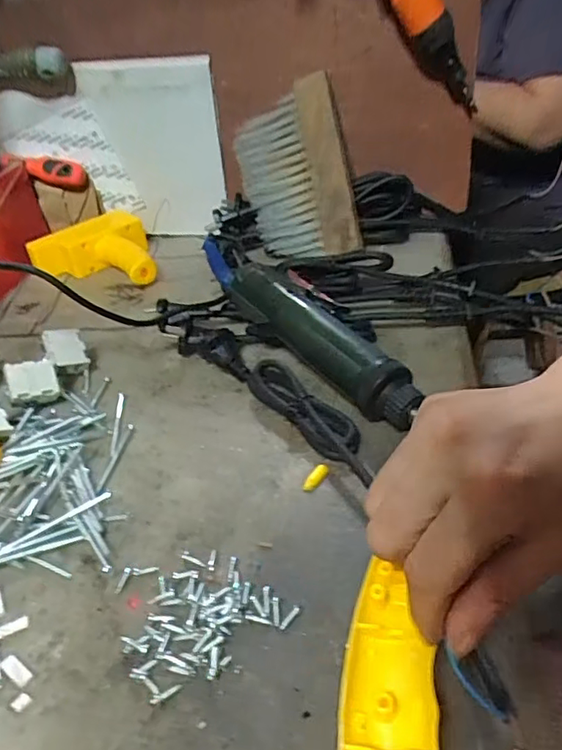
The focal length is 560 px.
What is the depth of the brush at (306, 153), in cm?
61.3
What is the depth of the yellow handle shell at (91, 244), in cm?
65.3
